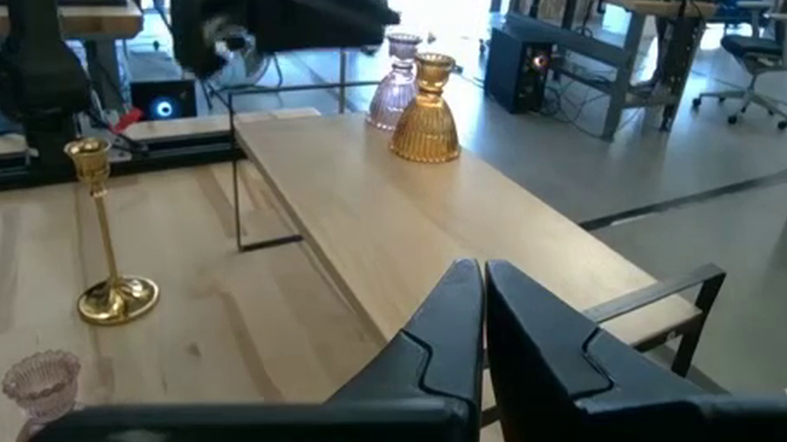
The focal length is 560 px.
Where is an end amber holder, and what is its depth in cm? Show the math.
Position in the image: (427, 135)
Endpoints: (424, 54), (424, 161)
Span in pixels = 161 - 54 = 107 px
True span ~ 9.9 cm
Distance from the camera = focal length * true span / span in pixels = 560 * 9.9 / 107 = 51.8 cm
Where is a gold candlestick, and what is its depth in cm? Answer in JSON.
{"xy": [119, 299], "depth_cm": 50.5}
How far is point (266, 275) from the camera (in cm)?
57.9
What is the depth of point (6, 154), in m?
0.725
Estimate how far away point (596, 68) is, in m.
3.754
